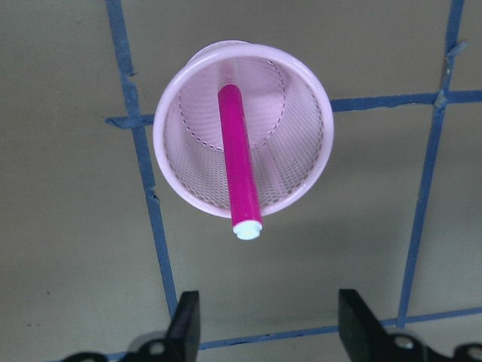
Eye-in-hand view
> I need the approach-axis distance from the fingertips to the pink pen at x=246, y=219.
Around 2.0 centimeters
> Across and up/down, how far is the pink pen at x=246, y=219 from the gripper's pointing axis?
Left by 1.0 centimeters, up by 3.7 centimeters
